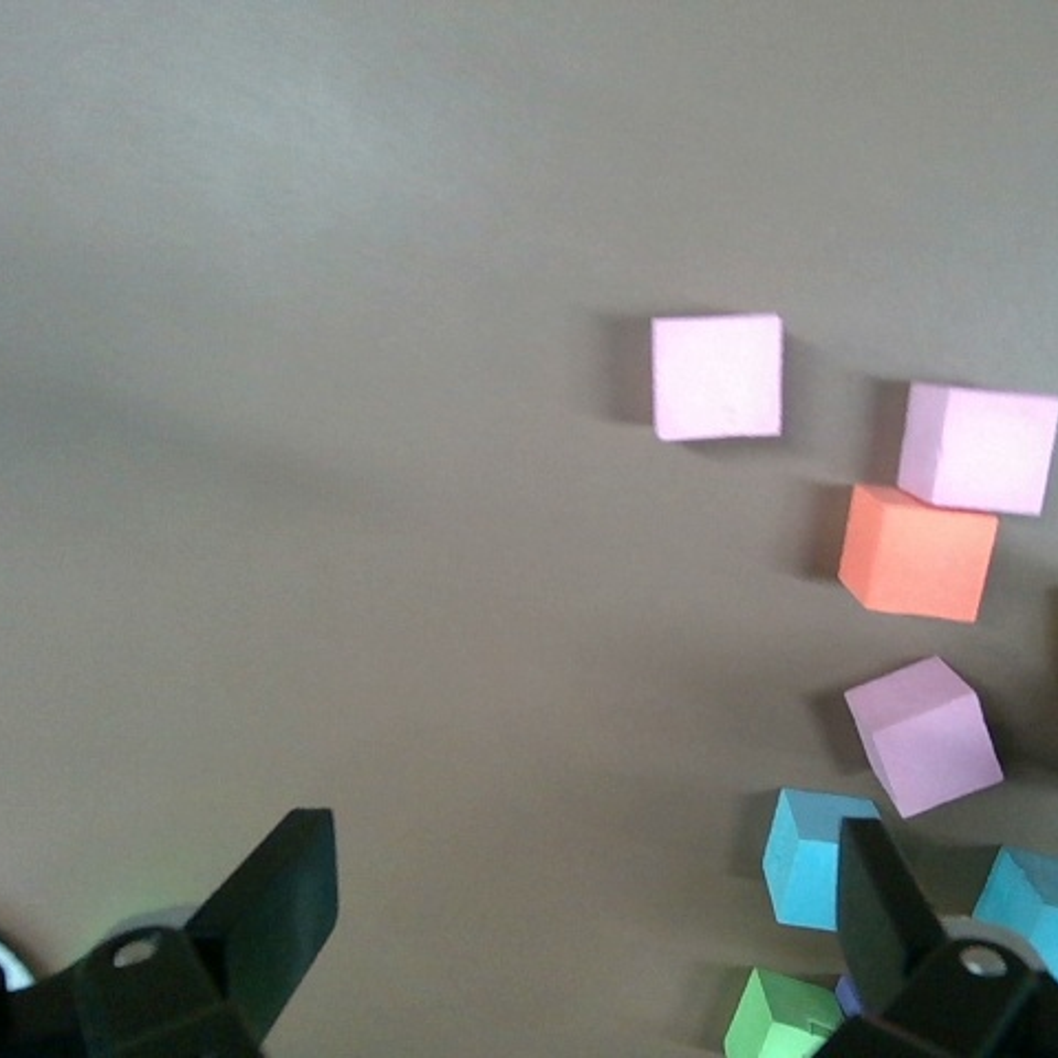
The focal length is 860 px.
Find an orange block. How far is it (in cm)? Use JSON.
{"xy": [915, 560], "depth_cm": 46.0}
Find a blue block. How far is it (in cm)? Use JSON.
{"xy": [799, 860], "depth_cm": 50.6}
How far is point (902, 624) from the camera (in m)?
0.53
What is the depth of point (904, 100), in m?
0.46
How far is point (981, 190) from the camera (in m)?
0.47
